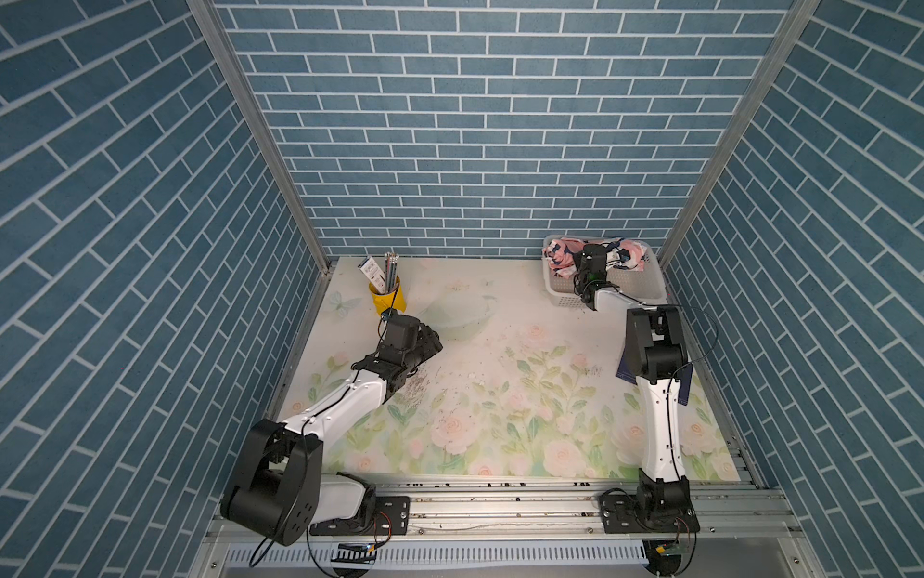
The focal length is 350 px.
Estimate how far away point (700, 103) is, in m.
0.867
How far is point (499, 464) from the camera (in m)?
0.823
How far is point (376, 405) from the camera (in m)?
0.600
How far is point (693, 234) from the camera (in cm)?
110.5
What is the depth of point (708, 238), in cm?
102.5
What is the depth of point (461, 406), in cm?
90.9
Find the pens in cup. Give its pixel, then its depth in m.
(391, 260), 0.999 m
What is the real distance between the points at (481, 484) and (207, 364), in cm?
64.3
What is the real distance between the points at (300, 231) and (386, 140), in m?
0.431
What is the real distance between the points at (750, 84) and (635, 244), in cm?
44.8
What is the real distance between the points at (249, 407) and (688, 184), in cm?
132.9
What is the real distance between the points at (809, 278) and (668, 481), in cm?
49.6
